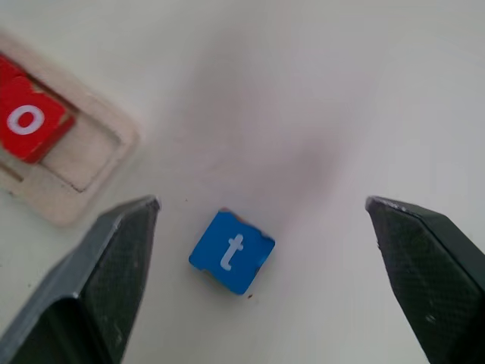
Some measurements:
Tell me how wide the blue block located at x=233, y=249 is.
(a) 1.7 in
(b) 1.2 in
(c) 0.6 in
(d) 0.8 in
b
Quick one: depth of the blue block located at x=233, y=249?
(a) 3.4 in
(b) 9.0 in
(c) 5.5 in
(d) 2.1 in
c
